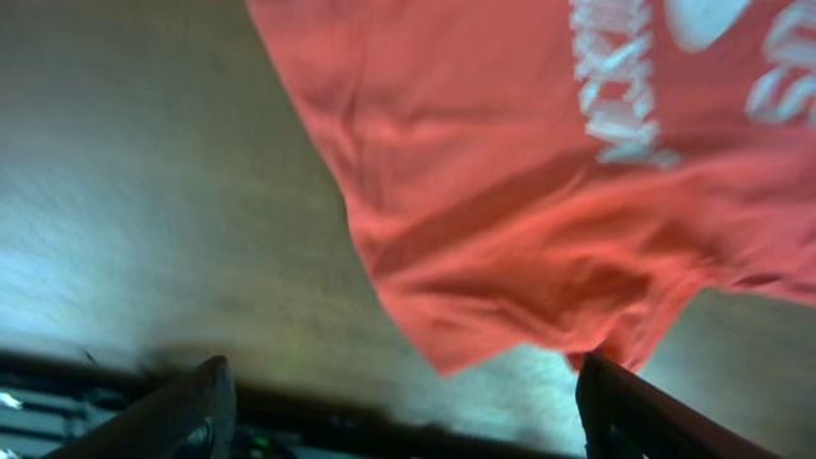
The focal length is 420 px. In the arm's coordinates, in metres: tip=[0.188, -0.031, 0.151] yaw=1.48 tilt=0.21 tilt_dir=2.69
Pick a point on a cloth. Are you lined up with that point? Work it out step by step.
Cloth: pixel (565, 142)
Going straight down, the gripper lands at: (386, 218)
Error right in the image ≈ 0.106 m
Error up in the image ≈ 0.046 m
Image right, in the arm's axes = (cos(yaw), sin(yaw)) = (cos(1.48), sin(1.48)) = (0.091, 0.996)
Image up, in the arm's axes = (-sin(yaw), cos(yaw)) = (-0.996, 0.091)
Move = error right × image right + error up × image up = 0.106 × (0.091, 0.996) + 0.046 × (-0.996, 0.091) = (-0.036, 0.110) m
Goal = tip + move = (0.188, -0.031) + (-0.036, 0.110) = (0.152, 0.079) m
Length of the move = √((-0.036)² + 0.110²) = 0.116 m
Lined up (within 0.02 m)? 0.116 ≥ 0.02, so no
